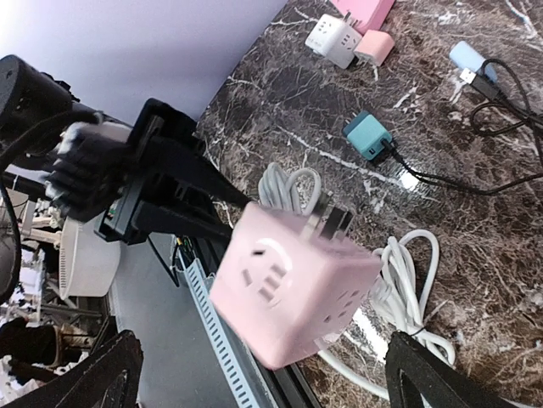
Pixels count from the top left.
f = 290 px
1. Give the plug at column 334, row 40's coordinates in the camera frame, in centimetres, with axes x right, y down, z forward.
(9.6, -22.1, 34.2)
